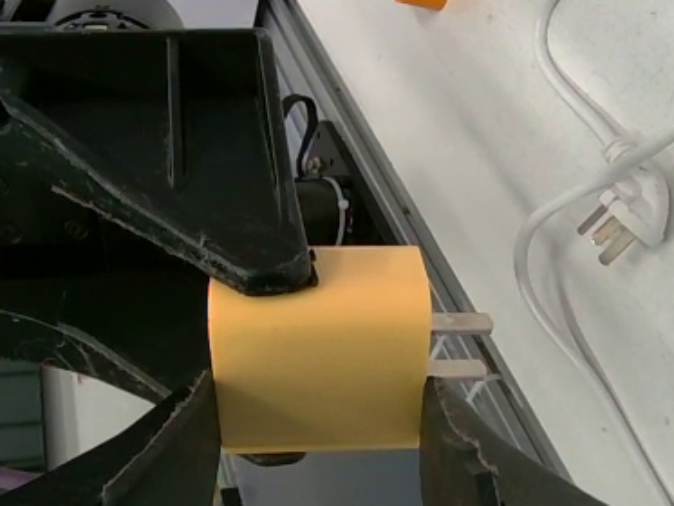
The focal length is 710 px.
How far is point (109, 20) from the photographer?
9.81 inches

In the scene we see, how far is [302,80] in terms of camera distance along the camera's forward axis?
693 millimetres

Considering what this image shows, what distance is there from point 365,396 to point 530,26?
12.17 inches

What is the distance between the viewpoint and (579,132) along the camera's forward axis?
353mm

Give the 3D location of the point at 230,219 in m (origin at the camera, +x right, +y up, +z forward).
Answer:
(-0.021, 0.006, 0.139)

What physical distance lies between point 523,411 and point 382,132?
252 millimetres

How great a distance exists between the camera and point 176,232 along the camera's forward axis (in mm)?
137

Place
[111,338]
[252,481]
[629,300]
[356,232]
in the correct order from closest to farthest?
[111,338] < [629,300] < [356,232] < [252,481]

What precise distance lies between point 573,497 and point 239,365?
2.84 inches

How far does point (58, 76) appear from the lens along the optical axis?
17.5 centimetres

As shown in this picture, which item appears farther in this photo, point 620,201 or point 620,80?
point 620,80

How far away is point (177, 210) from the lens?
0.464 ft

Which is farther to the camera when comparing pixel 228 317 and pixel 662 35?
pixel 662 35

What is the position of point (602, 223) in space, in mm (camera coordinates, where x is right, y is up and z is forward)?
(117, 13, 309)

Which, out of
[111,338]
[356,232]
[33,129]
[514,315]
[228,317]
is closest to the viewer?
[228,317]

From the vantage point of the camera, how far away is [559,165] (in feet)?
1.204

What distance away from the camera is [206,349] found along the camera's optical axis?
0.184 m

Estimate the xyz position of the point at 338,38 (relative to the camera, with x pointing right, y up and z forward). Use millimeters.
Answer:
(2, 183, 624)

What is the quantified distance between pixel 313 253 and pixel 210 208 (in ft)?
0.073

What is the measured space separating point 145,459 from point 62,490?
1.3cm

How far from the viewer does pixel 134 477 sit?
0.087 meters

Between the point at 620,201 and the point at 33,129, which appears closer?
the point at 33,129

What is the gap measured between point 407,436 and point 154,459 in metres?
0.064
